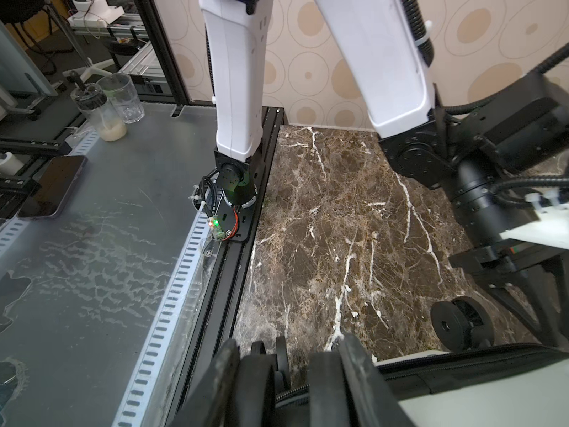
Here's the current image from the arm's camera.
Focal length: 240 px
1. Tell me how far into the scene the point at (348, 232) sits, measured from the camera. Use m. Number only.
0.468
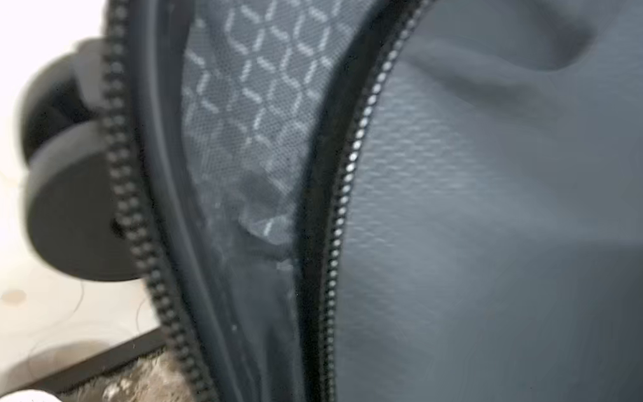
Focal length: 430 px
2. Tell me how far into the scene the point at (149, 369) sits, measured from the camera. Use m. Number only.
0.365
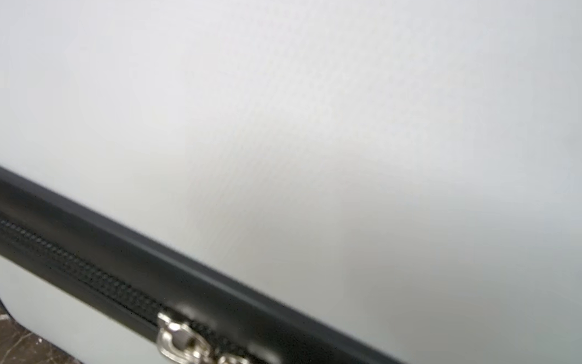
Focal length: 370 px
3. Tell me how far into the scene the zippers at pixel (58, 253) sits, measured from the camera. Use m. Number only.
0.081
